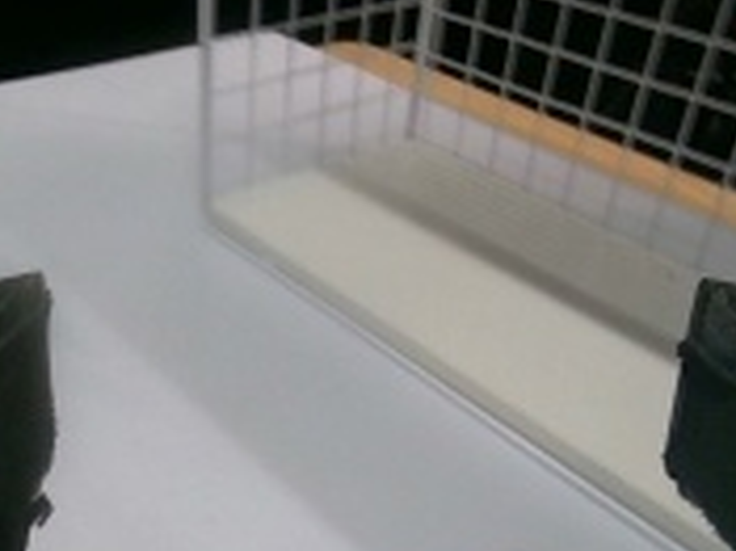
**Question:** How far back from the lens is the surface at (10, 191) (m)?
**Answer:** 0.480

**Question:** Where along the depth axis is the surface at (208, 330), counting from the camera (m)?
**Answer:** 0.394

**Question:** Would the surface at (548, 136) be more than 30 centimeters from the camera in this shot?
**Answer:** Yes

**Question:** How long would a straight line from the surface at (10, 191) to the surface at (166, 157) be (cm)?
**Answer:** 9.7

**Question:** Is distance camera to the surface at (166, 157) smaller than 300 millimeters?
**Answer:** No

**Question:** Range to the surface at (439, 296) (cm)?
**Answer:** 41.3

